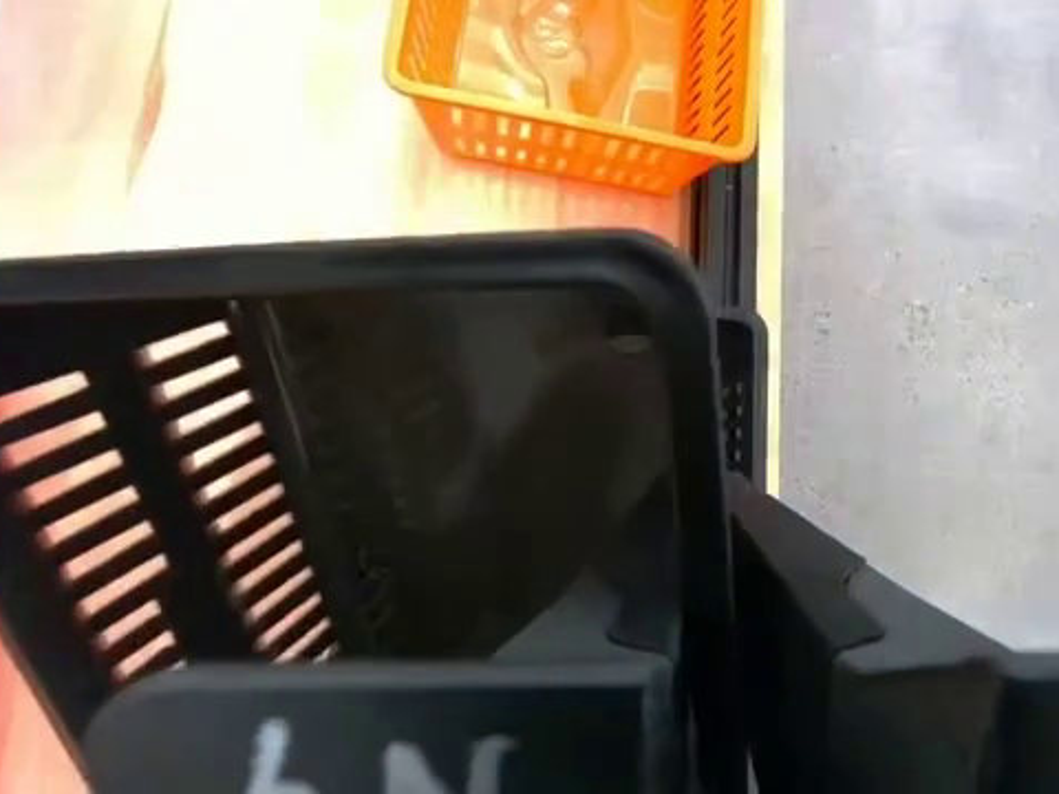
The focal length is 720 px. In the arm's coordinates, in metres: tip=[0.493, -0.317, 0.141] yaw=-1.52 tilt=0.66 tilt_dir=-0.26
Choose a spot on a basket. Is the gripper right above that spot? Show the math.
Basket: at (585, 89)
Going straight down, the gripper lands at: (569, 559)
Offset right in the image ≈ 0.000 m
Offset up in the image ≈ 0.177 m
Image right, in the arm's axes = (cos(yaw), sin(yaw)) = (cos(-1.52), sin(-1.52)) = (0.051, -0.999)
Image up, in the arm's axes = (-sin(yaw), cos(yaw)) = (0.999, 0.051)
Move = offset right × image right + offset up × image up = 0.000 × (0.051, -0.999) + 0.177 × (0.999, 0.051) = (0.177, 0.009) m
New position = tip + move = (0.493, -0.317) + (0.177, 0.009) = (0.670, -0.308) m
Distance to move = √(0.177² + 0.009²) = 0.177 m
Lined up (within 0.02 m)? 0.177 ≥ 0.02, so no
